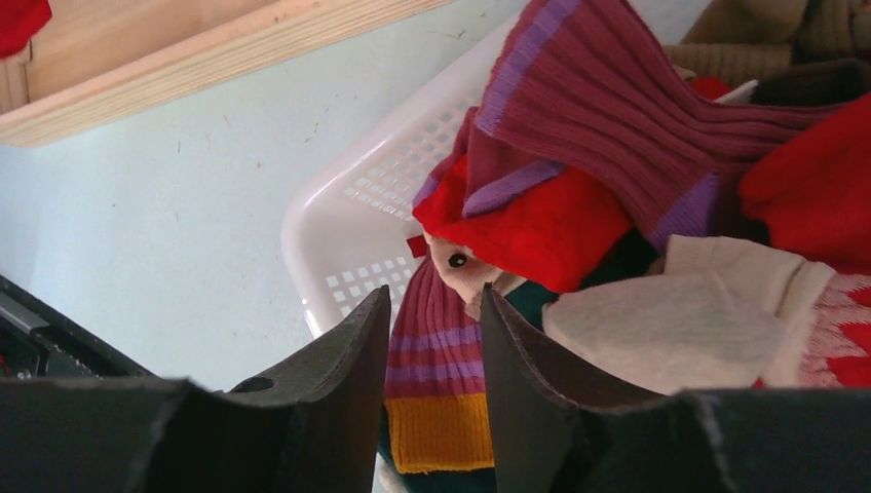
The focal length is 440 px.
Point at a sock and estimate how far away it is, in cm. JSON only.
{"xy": [591, 107], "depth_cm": 18.2}
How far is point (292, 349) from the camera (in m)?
0.398
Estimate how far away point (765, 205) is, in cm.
18.2
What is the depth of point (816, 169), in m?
0.175
